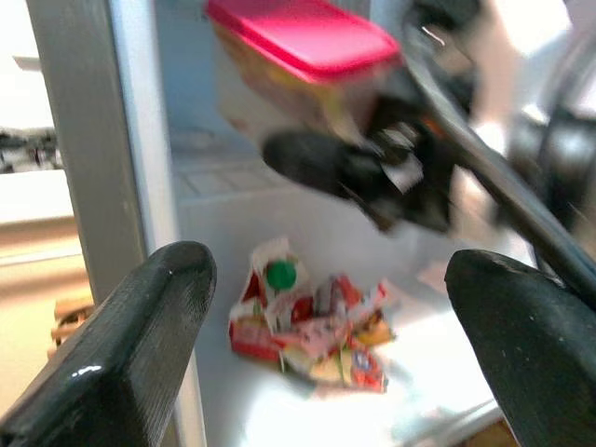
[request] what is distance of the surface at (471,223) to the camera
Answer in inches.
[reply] 5.1 in
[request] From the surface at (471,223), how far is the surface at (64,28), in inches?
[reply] 5.6 in
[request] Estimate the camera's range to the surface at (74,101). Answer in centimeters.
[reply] 11.7 cm
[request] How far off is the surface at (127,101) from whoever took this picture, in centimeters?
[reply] 12.6 cm
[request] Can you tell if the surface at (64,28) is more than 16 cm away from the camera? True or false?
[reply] false
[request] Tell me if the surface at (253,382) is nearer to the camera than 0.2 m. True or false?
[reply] false
